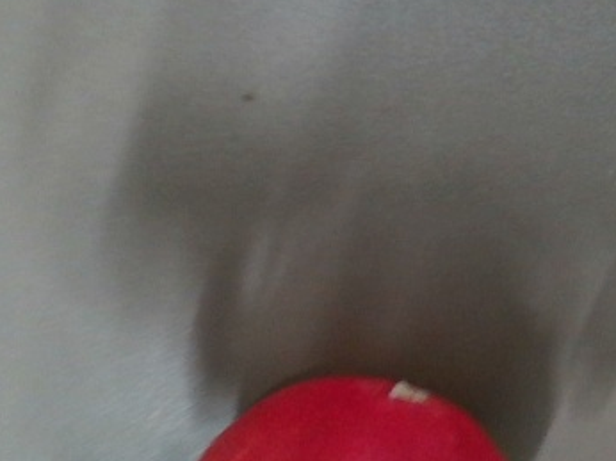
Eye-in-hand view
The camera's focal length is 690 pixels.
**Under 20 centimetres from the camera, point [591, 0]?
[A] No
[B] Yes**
B

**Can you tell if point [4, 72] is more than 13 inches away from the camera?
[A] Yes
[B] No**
B

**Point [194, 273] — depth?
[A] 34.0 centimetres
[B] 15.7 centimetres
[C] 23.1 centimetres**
B

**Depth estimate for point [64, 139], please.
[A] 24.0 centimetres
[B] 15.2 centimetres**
B

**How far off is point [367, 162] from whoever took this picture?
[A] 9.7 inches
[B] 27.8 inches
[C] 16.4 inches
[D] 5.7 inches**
D

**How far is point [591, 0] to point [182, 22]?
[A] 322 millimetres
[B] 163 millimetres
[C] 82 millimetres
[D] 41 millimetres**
C

